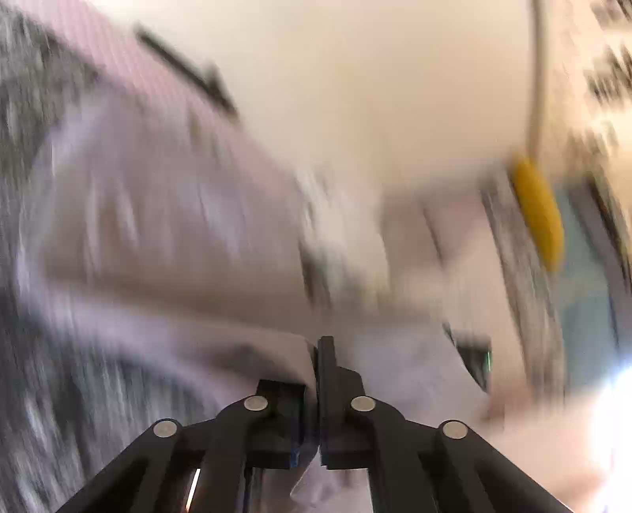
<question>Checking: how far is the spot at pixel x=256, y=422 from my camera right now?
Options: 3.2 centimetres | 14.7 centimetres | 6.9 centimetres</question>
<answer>6.9 centimetres</answer>
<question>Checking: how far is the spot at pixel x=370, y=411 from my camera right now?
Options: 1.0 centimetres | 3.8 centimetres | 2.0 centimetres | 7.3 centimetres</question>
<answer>7.3 centimetres</answer>
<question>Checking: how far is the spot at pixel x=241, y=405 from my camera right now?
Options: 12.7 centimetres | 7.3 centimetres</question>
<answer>7.3 centimetres</answer>
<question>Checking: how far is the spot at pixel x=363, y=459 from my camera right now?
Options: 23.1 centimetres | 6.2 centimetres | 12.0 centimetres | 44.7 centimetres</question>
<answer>6.2 centimetres</answer>
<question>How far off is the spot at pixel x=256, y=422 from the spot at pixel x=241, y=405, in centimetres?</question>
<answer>0.8 centimetres</answer>
